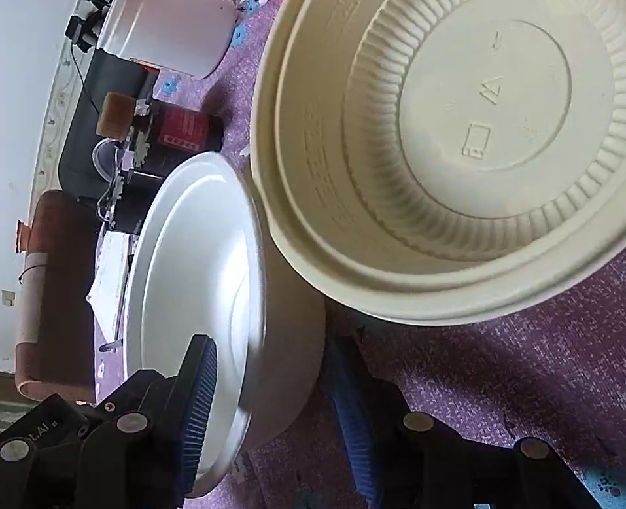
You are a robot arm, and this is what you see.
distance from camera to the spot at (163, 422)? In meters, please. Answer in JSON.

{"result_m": 0.081}

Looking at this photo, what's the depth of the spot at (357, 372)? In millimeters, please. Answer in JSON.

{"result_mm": 102}

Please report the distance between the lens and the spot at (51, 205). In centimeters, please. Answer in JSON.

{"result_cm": 158.8}

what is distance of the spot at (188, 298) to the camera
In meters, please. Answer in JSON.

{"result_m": 0.220}

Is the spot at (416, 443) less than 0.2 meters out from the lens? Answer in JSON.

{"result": true}

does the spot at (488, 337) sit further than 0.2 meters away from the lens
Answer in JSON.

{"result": false}

